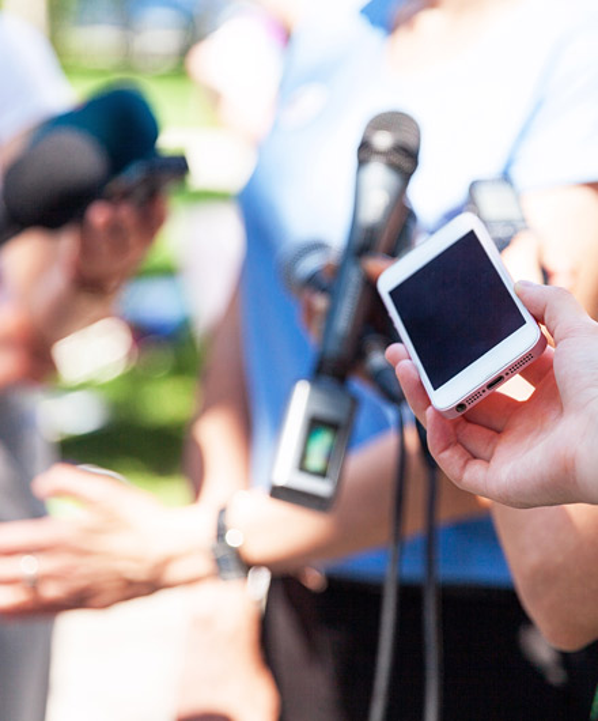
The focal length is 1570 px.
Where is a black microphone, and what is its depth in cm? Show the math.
Location: (347, 321)
Endpoints: (301, 504), (398, 114)
Size in pixels = √((398 - 301)² + (504 - 114)²) = 402 px
True size ≈ 23.8 cm
Distance = focal length × true size / size in pixels = 1570 × 23.8 / 402 = 93.0 cm
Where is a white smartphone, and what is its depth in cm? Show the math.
Location: (460, 316)
Endpoints: (438, 231), (481, 397)
Size in pixels = √((481 - 438)² + (397 - 231)²) = 171 px
True size ≈ 9.1 cm
Distance = focal length × true size / size in pixels = 1570 × 9.1 / 171 = 83.5 cm
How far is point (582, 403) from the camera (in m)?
0.75
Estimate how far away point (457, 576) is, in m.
1.05
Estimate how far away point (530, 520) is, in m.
0.87
